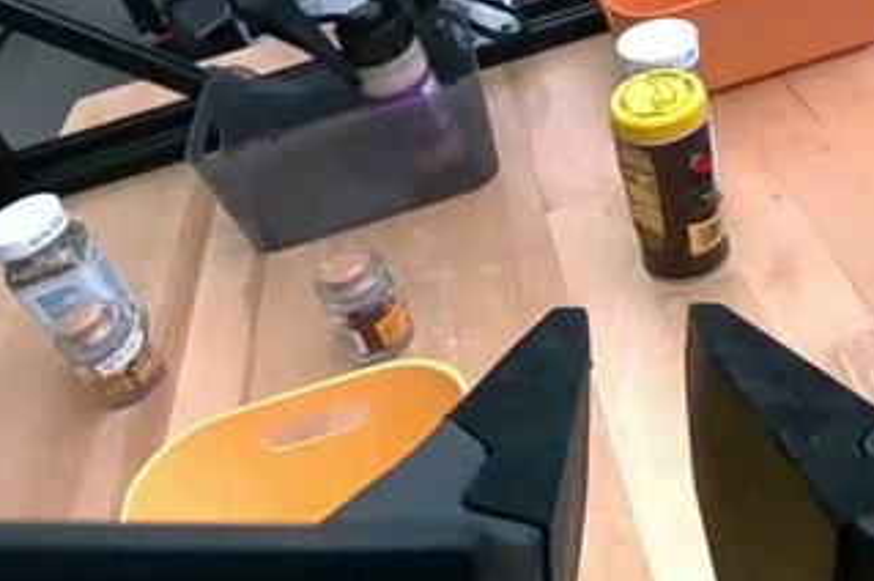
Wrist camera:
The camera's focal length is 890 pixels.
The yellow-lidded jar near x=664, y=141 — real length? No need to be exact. It's 11 cm long.
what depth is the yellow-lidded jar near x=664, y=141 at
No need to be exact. 43 cm.
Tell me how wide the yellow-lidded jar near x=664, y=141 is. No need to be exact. Just about 5 cm.
